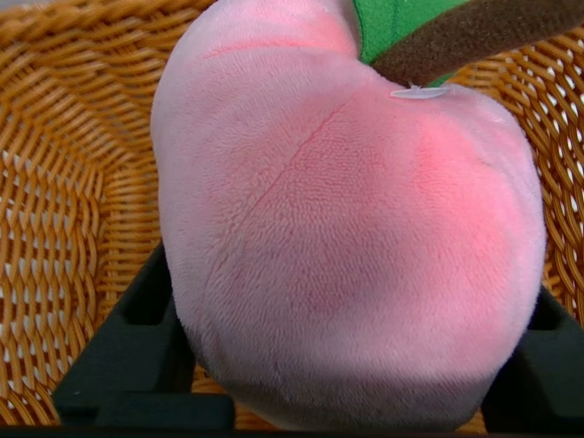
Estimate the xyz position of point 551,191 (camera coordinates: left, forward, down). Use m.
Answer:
(-0.127, 0.192, -0.013)

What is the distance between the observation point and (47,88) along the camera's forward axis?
187mm

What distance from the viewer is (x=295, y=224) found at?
0.060m

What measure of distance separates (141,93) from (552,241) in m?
0.217

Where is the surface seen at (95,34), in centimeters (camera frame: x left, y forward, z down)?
(8.7, 17.3, -8.2)

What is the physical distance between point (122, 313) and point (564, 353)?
0.083 meters

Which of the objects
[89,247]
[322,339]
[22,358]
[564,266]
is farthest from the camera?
[89,247]

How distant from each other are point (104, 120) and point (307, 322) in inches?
7.61

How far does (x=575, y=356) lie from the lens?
6.9 centimetres

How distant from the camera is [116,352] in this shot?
0.069m

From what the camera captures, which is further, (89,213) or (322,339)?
(89,213)

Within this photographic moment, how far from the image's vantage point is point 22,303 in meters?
0.169

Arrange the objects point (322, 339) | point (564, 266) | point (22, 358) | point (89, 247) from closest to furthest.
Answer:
point (322, 339) < point (22, 358) < point (564, 266) < point (89, 247)

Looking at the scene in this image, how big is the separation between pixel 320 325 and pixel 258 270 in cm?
1.3

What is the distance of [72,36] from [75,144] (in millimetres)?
58

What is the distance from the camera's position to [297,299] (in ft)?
0.199

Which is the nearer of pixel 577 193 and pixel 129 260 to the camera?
pixel 577 193

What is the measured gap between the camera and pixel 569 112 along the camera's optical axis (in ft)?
0.597

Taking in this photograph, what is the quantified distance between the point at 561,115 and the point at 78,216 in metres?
0.247

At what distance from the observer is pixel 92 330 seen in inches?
7.68

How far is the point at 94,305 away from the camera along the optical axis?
0.201 meters

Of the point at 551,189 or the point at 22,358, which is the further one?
the point at 551,189

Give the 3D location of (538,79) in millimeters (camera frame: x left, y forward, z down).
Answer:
(-121, 194, -69)
